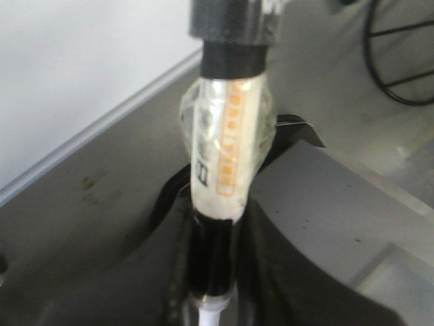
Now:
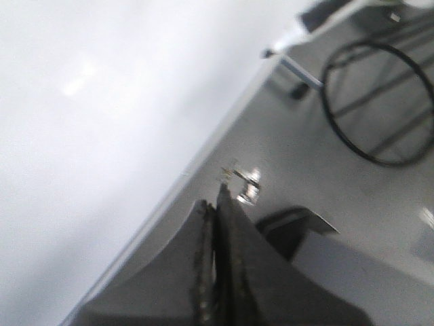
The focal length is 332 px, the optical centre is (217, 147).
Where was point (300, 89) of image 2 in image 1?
out of view
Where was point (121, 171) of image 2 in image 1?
out of view
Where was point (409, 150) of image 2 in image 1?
[423, 90]
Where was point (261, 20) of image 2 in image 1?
out of view
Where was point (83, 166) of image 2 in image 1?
out of view
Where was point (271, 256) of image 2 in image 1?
on the gripper
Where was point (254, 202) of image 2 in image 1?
hidden
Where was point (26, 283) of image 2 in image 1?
[4, 103]
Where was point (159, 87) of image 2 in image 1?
out of view
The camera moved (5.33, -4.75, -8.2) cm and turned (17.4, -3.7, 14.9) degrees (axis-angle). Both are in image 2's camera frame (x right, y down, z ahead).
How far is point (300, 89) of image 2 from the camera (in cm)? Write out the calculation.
In image 1: out of view, so can't triangulate
Depth by eye ≈ 121.2 cm
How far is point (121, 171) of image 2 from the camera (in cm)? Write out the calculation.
In image 1: out of view, so can't triangulate
Depth by eye ≈ 30.2 cm
